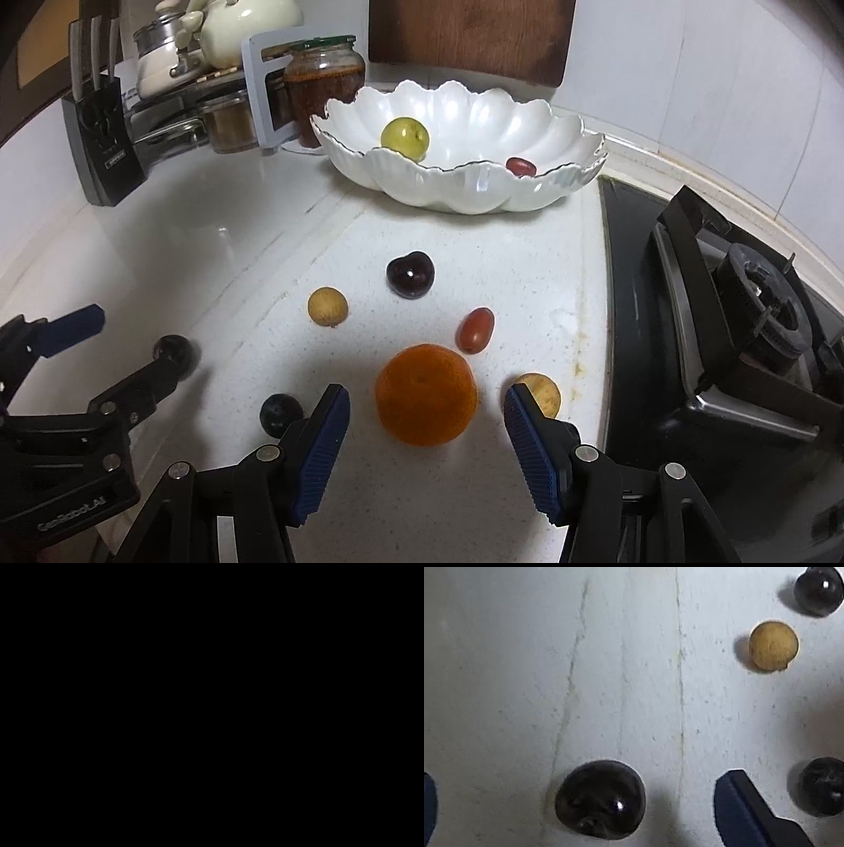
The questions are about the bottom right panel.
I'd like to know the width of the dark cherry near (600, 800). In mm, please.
roughly 29 mm

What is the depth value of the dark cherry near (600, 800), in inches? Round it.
roughly 5 in

